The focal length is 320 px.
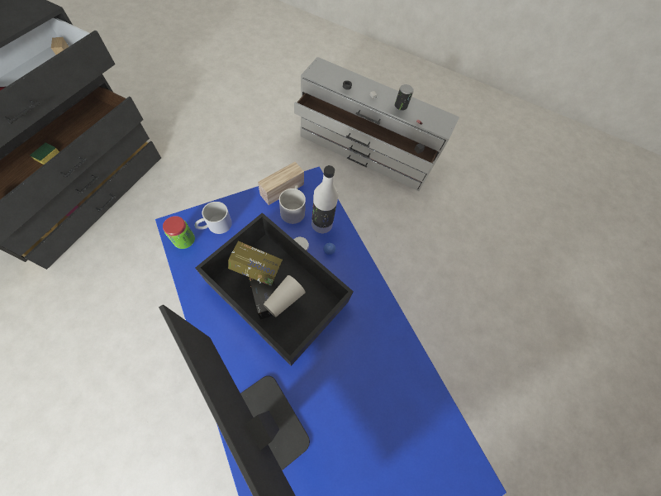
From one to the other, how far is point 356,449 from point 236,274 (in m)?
0.615

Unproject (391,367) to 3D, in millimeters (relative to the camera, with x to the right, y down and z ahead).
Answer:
(183, 359, 950)

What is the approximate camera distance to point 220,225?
1042mm

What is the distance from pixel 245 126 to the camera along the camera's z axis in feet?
7.199

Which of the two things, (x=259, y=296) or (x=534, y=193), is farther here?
(x=534, y=193)

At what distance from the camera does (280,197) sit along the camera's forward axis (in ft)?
3.536

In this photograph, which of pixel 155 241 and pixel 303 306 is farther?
pixel 155 241

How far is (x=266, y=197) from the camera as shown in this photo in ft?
3.688

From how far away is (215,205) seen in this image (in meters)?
1.066

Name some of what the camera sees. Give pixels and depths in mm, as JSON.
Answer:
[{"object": "block", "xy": [281, 182], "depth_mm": 1108}, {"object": "bottle", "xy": [325, 202], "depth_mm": 955}, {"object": "box", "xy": [254, 263], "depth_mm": 875}, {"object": "cup", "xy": [284, 296], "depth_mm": 873}]

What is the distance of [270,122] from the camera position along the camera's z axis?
223.2 centimetres

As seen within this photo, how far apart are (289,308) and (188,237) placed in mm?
397

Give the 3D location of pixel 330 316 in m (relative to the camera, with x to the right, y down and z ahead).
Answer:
(0.001, 0.190, 0.879)

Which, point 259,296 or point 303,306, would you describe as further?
point 303,306

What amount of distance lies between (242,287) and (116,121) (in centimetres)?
121.6

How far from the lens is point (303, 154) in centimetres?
213.7

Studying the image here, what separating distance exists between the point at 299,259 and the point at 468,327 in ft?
3.837

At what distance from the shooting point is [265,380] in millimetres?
894
